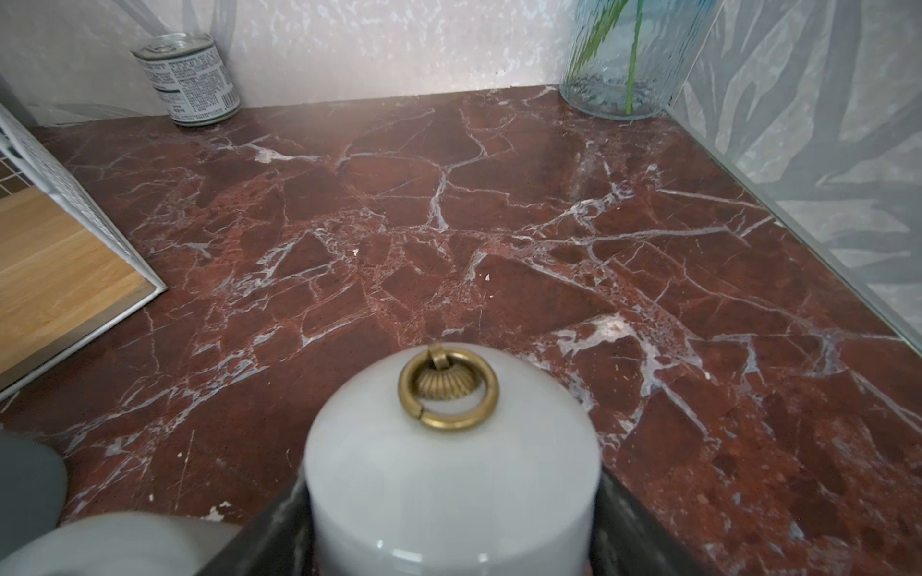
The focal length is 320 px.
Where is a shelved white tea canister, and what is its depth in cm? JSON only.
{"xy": [453, 466], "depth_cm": 6.5}
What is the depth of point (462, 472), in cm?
6.4
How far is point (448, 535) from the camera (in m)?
0.058
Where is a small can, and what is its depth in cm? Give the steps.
Pixel: (180, 63)
Endpoints: (159, 96), (221, 60)
Size in pixels = sqrt((221 - 159)^2 + (96 - 60)^2) = 72 px
True size: about 7.1 cm
Distance from the camera = focal length * true size / size in pixels = 320 * 7.1 / 72 = 31.6 cm
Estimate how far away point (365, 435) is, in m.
0.072
